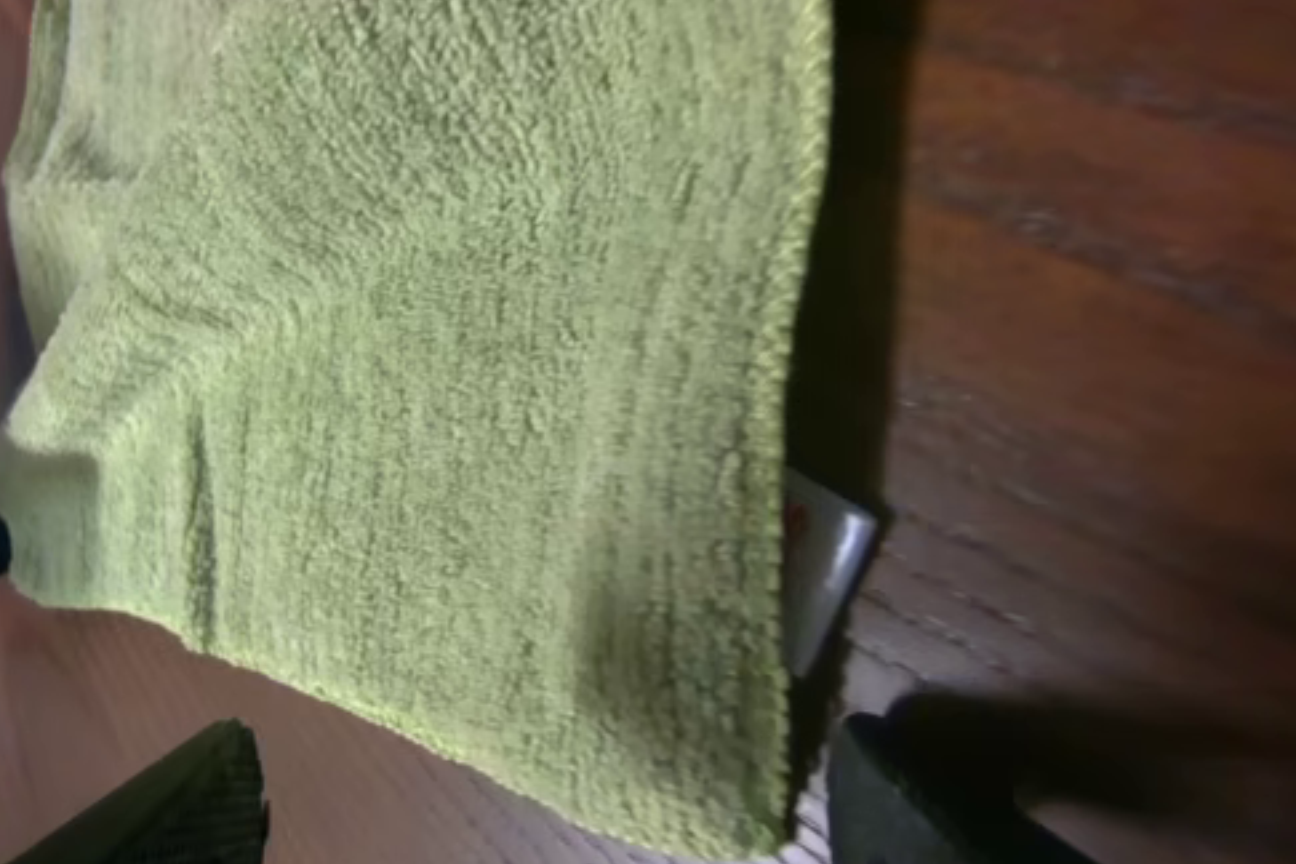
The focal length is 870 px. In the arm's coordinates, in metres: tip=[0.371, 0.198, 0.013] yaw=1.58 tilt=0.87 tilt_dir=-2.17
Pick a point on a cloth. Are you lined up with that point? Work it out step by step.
Cloth: at (412, 220)
Spot straight below the gripper: (635, 751)
Gap right in the image ≈ -0.047 m
Gap up in the image ≈ 0.077 m
Image right, in the arm's axes = (cos(yaw), sin(yaw)) = (cos(1.58), sin(1.58)) = (-0.009, 1.000)
Image up, in the arm's axes = (-sin(yaw), cos(yaw)) = (-1.000, -0.009)
Move = gap right × image right + gap up × image up = -0.047 × (-0.009, 1.000) + 0.077 × (-1.000, -0.009) = (-0.077, -0.048) m
Goal = tip + move = (0.371, 0.198) + (-0.077, -0.048) = (0.294, 0.150) m
Length of the move = √((-0.077)² + (-0.048)²) = 0.091 m
Lined up (within 0.02 m)? 0.091 ≥ 0.02, so no
